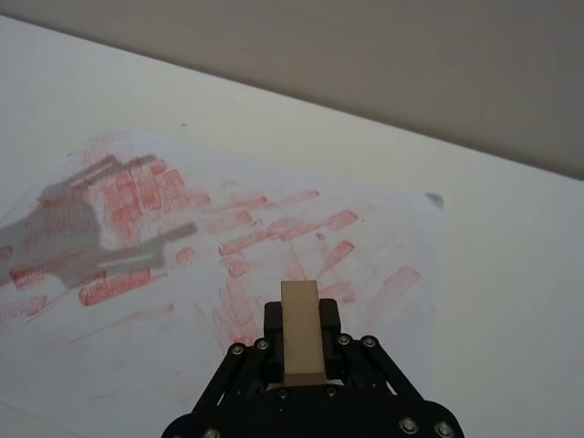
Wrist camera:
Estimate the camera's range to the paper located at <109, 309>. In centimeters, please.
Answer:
Roughly 20.6 centimeters.
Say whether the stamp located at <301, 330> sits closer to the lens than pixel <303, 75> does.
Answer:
yes
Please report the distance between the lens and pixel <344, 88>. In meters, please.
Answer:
Looks like 0.317 meters.
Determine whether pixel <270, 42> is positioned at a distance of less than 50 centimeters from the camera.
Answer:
yes
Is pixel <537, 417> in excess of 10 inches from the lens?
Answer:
no
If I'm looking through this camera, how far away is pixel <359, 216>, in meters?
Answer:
Roughly 0.244 meters.
